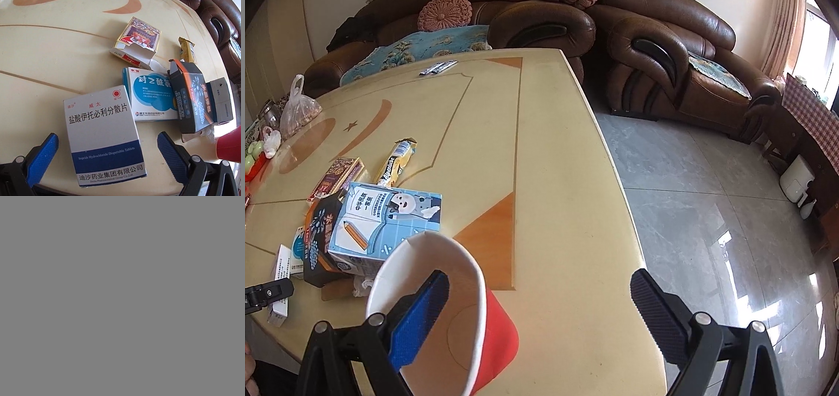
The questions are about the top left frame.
Please tell me the depth of the blue-circle box seen at (150, 95) as seen from the camera. Answer in centimetres. -> 14
Please report the distance between the lens and the surface at (115, 159). Answer in centimetres. -> 9
Need to know how much deeper the yellow wrapper seen at (186, 49) is than the dark box seen at (190, 99). Answer in centimetres. -> 8
In terms of depth, which comes first from the camera: the torn red-and-gold box seen at (136, 39) or the surface at (119, 156)? -> surface at (119, 156)
What is the depth value of the surface at (180, 76)? Answer in centimetres. -> 13
